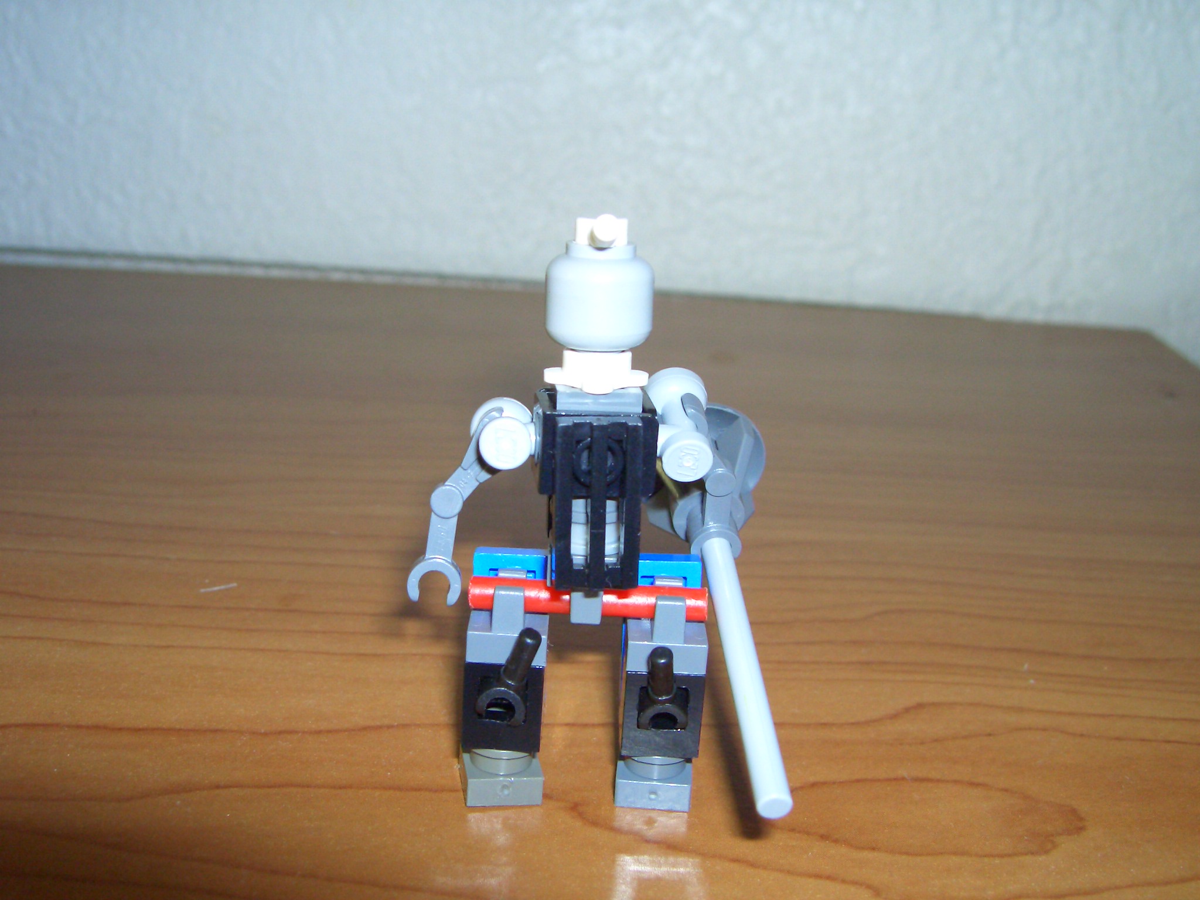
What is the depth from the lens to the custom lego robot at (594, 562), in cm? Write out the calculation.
Opposite edges: (578, 218), (621, 806)
True size across the line of sight ~ 6.0 cm
Apparent size = sqrt((621 - 578)**2 + (806 - 218)**2) = 590 px
Focal length ~ 1350 px
Distance = focal length * true size / apparent size = 1350 * 6.0 / 590 = 13.7 cm
